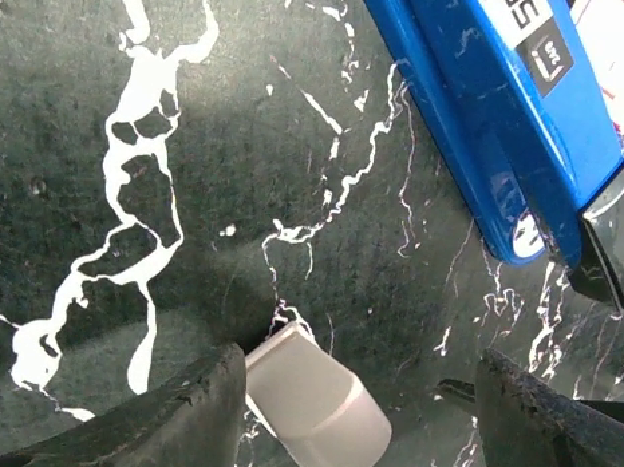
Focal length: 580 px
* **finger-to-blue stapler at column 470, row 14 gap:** 3 inches
